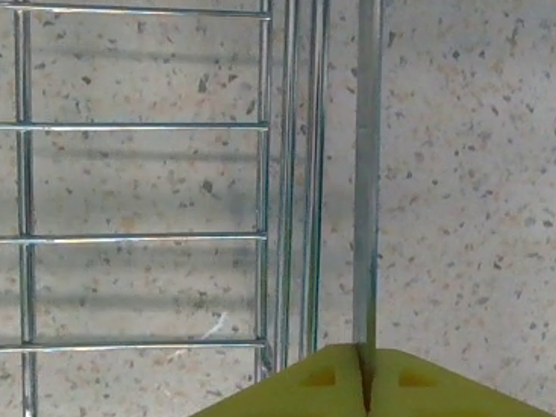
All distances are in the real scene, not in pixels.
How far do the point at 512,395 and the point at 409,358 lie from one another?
139mm

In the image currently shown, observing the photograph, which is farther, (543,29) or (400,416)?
(543,29)

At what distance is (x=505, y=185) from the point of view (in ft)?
0.62

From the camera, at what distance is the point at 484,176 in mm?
189

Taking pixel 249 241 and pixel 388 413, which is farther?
pixel 249 241

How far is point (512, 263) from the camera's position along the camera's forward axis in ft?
0.64

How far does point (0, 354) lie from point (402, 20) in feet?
0.54

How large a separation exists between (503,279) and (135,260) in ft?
0.40

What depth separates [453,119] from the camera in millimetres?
186

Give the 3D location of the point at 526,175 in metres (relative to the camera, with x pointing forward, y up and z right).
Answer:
(0.189, 0.011, 0.083)

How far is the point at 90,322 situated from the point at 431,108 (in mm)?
128

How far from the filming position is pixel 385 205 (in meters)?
0.19

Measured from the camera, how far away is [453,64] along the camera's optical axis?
0.602 feet

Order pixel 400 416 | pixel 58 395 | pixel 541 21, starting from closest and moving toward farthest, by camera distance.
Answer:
pixel 400 416
pixel 541 21
pixel 58 395

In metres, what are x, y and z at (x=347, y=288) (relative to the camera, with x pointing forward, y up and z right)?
(0.197, -0.026, 0.023)

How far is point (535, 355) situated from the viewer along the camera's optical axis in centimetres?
20.0

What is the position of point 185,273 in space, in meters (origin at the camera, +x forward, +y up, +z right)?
(0.197, -0.020, -0.029)

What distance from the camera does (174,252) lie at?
19.6 centimetres

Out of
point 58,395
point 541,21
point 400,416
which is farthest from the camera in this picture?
point 58,395

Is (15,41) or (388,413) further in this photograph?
(15,41)

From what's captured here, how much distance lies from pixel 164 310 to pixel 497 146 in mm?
120

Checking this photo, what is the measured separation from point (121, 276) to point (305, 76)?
0.281 feet

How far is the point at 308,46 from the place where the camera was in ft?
0.61
